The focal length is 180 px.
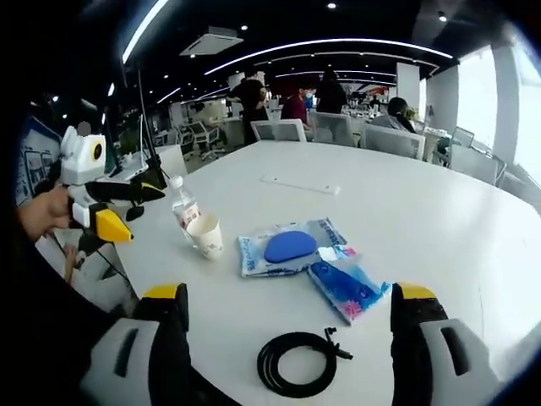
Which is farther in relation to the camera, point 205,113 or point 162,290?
point 205,113

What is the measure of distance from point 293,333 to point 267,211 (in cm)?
36.6

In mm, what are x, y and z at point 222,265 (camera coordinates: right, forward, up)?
(-135, 367, -130)

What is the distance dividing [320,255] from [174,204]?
0.318m

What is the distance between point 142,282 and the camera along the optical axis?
0.311 meters

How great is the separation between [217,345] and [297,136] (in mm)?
1282

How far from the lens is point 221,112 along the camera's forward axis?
4395 mm

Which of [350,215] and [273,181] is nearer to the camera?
[350,215]

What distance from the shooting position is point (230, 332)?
9.38 inches

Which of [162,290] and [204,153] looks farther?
[204,153]

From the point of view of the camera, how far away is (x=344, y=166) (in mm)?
808

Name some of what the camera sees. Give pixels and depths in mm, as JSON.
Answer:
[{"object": "blue packets", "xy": [345, 286], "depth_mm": 274}]

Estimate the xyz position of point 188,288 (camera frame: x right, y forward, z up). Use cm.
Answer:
(-20.2, 31.2, -17.4)

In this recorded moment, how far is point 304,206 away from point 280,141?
0.943m

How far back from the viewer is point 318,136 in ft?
5.629

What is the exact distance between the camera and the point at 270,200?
581 millimetres

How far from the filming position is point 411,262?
1.035 ft

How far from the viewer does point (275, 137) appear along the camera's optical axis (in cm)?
134.9
